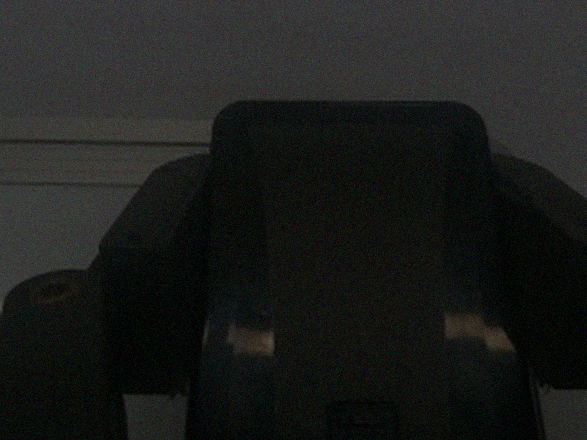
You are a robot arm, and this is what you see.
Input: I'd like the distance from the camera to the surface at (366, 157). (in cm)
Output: 8.8
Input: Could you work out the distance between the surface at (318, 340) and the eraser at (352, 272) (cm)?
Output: 1.1
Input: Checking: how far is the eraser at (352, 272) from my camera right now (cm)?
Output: 7.9
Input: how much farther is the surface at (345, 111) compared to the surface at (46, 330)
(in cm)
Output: 3.1
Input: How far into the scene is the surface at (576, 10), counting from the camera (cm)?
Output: 15.8
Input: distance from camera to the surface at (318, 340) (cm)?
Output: 7.4
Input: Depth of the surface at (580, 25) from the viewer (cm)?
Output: 15.6
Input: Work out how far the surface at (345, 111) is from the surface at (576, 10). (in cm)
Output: 11.3
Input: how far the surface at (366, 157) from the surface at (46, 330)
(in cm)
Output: 5.4
